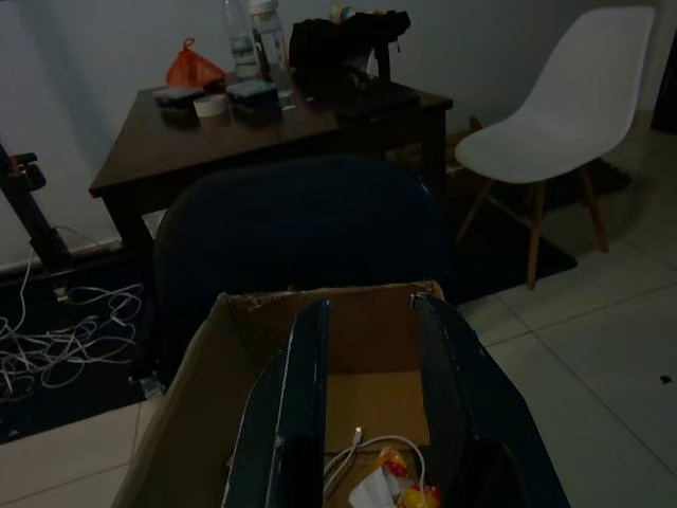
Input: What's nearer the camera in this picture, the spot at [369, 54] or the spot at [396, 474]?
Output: the spot at [396, 474]
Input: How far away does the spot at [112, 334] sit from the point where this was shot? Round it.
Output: 57 in
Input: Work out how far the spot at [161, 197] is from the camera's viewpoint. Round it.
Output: 30 in
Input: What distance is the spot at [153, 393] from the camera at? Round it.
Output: 46 in
